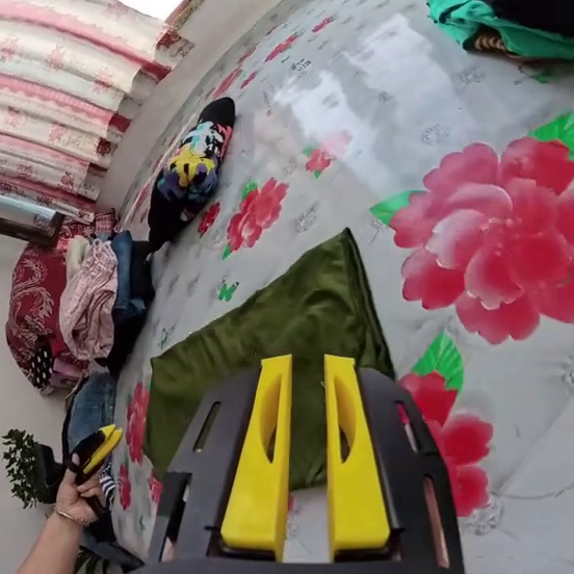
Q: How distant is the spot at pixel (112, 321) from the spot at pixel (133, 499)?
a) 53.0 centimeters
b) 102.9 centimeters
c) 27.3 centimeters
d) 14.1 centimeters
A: a)
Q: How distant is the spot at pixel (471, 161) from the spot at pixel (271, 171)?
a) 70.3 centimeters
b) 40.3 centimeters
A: b)
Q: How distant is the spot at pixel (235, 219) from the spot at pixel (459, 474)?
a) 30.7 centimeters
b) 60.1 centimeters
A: b)
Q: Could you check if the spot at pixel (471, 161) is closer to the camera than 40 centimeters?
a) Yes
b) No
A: a)
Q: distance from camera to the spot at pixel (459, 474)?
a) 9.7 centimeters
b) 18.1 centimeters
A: b)
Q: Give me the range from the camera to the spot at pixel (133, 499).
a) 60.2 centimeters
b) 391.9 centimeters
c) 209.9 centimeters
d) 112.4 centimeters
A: a)
